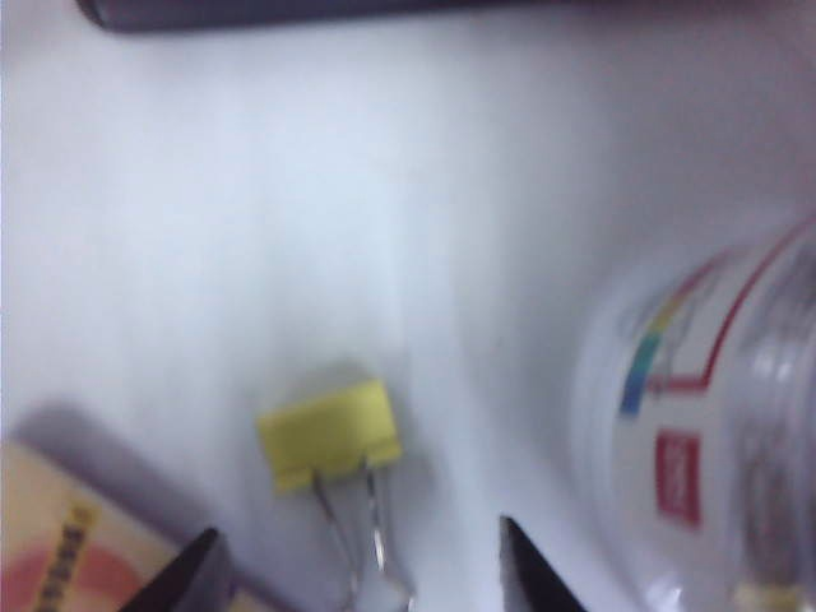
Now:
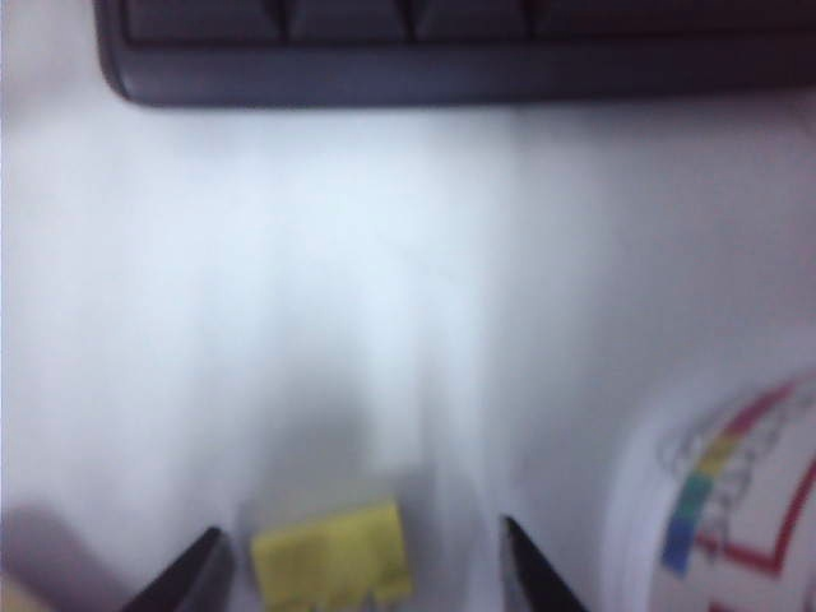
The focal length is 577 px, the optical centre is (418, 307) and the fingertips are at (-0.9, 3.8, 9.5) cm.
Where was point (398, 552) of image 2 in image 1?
[387, 420]
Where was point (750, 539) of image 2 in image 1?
[687, 370]
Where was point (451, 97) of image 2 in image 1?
[415, 4]
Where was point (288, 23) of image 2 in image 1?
out of view
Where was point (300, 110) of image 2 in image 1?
[271, 27]
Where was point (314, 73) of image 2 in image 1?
out of view
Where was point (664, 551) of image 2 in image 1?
[622, 403]
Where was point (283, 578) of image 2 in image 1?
[286, 449]
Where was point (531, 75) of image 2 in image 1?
out of view
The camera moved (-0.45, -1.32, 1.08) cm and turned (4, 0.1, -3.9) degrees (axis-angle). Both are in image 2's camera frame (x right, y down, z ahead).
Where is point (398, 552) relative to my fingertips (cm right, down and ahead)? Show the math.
Match in image 1: (387, 420)
Lens distortion: small
Corrected for the turn = (387, 420) rotated by (-4, -0.1, 3.9) degrees = (376, 460)
Shift in y = 460 - 552 = -92 px
Pixels from centre = 460 - 307 = 153 px
Depth = (focal length * move down - pixels from centre * move ahead) / shift = (577 * (-1.32) - 153 * 1.08) / (-92) = (-761.64 - 165.24) / (-92) = -926.88 / (-92) = 10.1 cm
Right of the camera = (x - centre x) * depth / focal length = (398 - 418) * 10.1 / 577 = -0.4 cm
Down from the camera = (y - centre y) * depth / focal length = (552 - 307) * 10.1 / 577 = 4.3 cm
From the fingertips = (right, down, depth) - fingertips = (-0.4, 4.3, 10.1) - (-0.9, 3.8, 9.5) = (0.5, 0.5, 0.6) cm
Would the fingertips close on that exact spot? yes
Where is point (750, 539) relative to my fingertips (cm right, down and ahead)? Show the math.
Match in image 1: (687, 370)
Lens distortion: small
Corrected for the turn = (687, 370) rotated by (-4, -0.1, 3.9) degrees = (682, 429)
Shift in y = 429 - 539 = -110 px
Pixels from centre = 429 - 307 = 122 px
Depth = (focal length * move down - pixels from centre * move ahead) / shift = (577 * (-1.32) - 122 * 1.08) / (-110) = (-761.64 - 131.76) / (-110) = -893.4 / (-110) = 8.1 cm
Right of the camera = (x - centre x) * depth / focal length = (750 - 418) * 8.1 / 577 = 4.7 cm
Down from the camera = (y - centre y) * depth / focal length = (539 - 307) * 8.1 / 577 = 3.3 cm
From the fingertips = (right, down, depth) - fingertips = (4.7, 3.3, 8.1) - (-0.9, 3.8, 9.5) = (5.6, -0.5, -1.4) cm
Would the fingertips close on that exact spot? no
